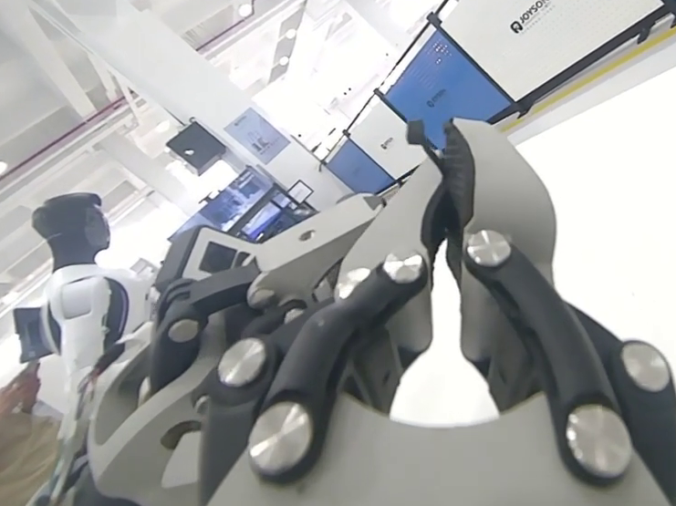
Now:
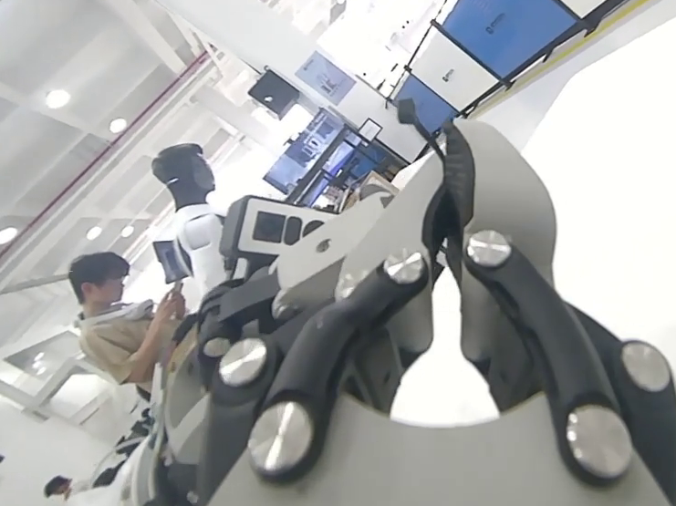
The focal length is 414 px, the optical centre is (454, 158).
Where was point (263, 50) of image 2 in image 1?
[191, 101]
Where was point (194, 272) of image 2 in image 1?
[63, 347]
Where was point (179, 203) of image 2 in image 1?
[58, 262]
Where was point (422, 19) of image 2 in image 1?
[365, 88]
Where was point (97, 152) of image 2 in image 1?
out of view
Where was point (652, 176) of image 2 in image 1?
[588, 245]
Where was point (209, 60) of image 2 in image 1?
[126, 106]
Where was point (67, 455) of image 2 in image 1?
out of view
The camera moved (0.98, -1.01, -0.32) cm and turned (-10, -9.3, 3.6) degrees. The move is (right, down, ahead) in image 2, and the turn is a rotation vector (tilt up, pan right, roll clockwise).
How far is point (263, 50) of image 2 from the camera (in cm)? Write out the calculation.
In image 1: (191, 101)
Lens distortion: small
Without the rotation = (191, 101) rotated by (10, 9.3, -3.6) degrees = (265, 47)
Parallax in y = 47 - 50 = -3 px, too small to triangulate
Depth by eye ≈ 555.5 cm
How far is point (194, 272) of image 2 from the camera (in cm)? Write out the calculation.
In image 1: (63, 347)
Lens distortion: too large to triangulate
Depth by eye ≈ 144.5 cm
